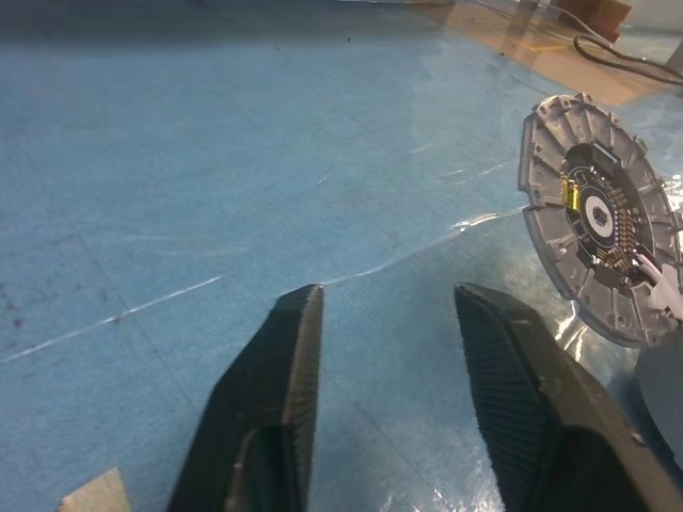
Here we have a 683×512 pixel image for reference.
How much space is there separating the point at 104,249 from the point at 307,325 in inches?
5.23

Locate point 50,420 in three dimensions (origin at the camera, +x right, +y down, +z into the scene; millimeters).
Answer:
(-86, 49, 124)

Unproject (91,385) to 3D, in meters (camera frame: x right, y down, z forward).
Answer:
(-0.080, 0.041, 0.134)

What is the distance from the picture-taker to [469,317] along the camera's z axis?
96 millimetres

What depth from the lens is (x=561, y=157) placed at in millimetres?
166

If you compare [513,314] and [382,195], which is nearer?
[513,314]

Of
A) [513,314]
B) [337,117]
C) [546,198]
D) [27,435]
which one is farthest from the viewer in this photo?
[337,117]

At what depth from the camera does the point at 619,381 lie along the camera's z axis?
0.176 m

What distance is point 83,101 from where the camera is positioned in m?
0.247

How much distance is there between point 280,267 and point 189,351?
57 millimetres

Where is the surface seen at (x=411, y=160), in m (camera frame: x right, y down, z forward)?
(0.048, -0.068, 0.297)

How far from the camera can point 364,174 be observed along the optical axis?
26.9 cm

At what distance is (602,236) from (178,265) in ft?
0.567

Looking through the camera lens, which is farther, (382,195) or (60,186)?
(382,195)

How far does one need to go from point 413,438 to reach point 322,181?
156 mm

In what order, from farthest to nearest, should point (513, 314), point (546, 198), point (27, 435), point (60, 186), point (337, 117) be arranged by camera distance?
point (337, 117)
point (60, 186)
point (546, 198)
point (27, 435)
point (513, 314)

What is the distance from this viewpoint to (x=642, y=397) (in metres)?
0.172

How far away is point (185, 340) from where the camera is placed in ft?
0.504

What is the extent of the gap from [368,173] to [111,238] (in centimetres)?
15.4

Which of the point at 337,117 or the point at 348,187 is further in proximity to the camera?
the point at 337,117

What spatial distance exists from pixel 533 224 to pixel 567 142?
45mm

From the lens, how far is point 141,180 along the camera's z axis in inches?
8.37

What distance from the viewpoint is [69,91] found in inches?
9.86
